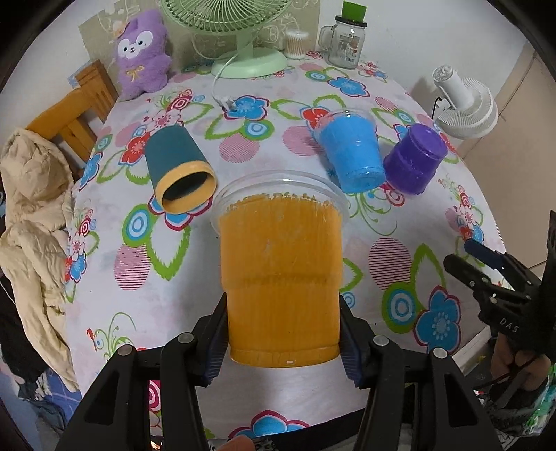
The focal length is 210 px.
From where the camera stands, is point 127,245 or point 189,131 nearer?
point 127,245

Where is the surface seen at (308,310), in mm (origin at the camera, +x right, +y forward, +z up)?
(11, 81, -27)

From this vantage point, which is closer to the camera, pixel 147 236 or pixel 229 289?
pixel 229 289

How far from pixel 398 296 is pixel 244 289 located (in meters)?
0.185

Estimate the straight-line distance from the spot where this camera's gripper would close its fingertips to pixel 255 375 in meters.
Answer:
0.102

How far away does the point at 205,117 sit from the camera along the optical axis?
287 mm

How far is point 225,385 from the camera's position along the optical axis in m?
0.166

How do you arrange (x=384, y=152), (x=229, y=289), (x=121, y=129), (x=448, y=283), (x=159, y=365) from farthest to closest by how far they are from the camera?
1. (x=121, y=129)
2. (x=384, y=152)
3. (x=448, y=283)
4. (x=229, y=289)
5. (x=159, y=365)

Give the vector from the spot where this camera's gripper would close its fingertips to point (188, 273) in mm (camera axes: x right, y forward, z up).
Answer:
(-94, 73, 3)

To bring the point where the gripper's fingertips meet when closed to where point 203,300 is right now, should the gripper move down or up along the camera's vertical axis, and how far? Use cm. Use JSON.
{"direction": "down", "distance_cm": 2.3}

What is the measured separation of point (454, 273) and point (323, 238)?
0.523 feet

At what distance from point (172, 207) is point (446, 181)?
397 millimetres

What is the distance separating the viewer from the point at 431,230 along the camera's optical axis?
8.92 inches

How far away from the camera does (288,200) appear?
87 millimetres

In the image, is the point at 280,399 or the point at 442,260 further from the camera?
the point at 442,260

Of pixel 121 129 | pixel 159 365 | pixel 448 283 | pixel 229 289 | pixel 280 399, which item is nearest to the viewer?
pixel 159 365

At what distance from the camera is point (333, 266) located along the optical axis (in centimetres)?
9.1

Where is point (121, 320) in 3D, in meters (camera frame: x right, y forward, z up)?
(-0.180, 0.181, -0.089)

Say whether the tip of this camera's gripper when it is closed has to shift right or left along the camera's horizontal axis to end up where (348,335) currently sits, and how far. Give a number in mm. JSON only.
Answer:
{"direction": "right", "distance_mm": 29}

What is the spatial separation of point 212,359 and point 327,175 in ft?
0.762

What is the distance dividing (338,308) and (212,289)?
143 mm

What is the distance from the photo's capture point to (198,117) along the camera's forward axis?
0.944 ft

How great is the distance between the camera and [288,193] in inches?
3.49

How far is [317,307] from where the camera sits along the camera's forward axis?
0.271 ft

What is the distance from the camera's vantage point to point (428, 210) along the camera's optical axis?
0.776 ft

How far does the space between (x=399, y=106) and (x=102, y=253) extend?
0.573 meters

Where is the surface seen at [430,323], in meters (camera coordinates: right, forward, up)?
(0.171, 0.187, -0.093)
